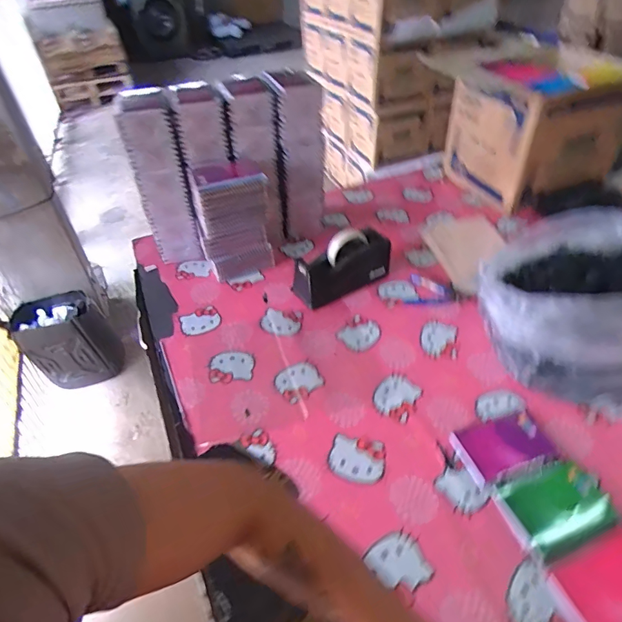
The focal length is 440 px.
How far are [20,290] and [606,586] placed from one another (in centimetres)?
223.1

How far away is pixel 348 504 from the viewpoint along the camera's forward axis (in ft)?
2.002

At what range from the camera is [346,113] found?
2.663 metres

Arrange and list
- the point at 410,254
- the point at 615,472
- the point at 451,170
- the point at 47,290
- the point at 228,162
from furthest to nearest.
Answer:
the point at 47,290
the point at 451,170
the point at 410,254
the point at 228,162
the point at 615,472

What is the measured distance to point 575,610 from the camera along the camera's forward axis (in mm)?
503

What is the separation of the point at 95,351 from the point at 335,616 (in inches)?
69.66

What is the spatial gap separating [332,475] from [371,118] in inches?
88.46

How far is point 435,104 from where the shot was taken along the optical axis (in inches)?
98.24

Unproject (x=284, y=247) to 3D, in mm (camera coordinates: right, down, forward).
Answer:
(-61, -149, 1046)

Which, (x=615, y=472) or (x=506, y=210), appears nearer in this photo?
(x=615, y=472)

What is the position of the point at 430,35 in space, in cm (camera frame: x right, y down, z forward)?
(59.0, -136.5, 220.5)

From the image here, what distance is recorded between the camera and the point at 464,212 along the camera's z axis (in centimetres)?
123.3

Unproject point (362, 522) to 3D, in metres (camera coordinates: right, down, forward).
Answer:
(0.068, 0.281, 0.591)

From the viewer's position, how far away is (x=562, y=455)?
64.1cm

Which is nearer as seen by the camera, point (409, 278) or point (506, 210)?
point (409, 278)

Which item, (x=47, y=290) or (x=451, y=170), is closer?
(x=451, y=170)

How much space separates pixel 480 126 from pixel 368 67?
138.1cm

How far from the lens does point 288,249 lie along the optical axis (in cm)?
106.1

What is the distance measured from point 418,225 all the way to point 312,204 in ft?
0.906

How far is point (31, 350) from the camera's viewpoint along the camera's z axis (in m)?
1.796

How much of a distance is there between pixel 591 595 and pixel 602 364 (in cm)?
34.5

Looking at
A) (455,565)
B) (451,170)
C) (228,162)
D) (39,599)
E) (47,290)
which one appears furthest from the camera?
(47,290)

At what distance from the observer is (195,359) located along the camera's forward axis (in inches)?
32.60
